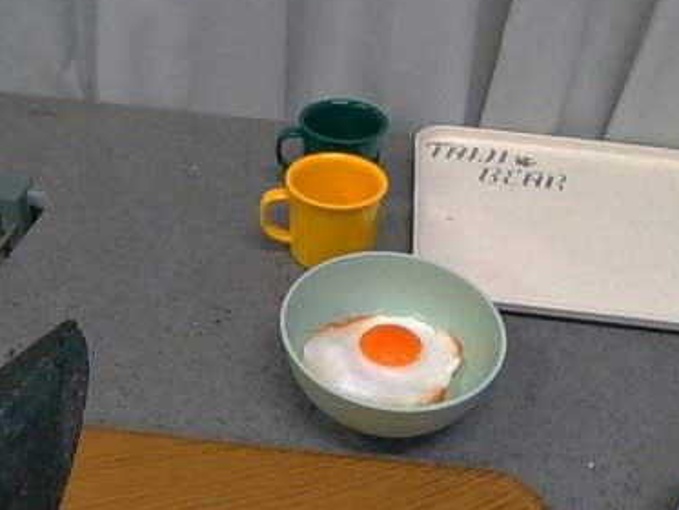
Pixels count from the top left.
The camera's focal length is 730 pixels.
Of pixel column 612, row 316 and pixel column 592, row 97, which is a longer way from the camera?
=> Pixel column 592, row 97.
In this image, is pixel column 124, row 432 over 60 centimetres away from the camera? Answer yes or no.
=> No.
Determine whether pixel column 86, row 121 is positioned at a distance of less than 58 centimetres from the camera. Answer yes or no.
=> No.
